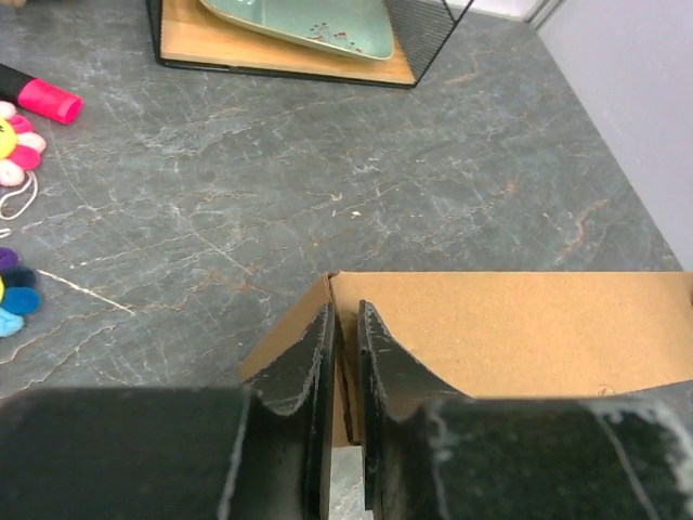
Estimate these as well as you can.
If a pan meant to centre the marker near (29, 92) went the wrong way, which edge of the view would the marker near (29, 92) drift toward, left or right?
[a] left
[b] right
a
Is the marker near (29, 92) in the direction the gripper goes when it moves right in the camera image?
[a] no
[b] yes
a
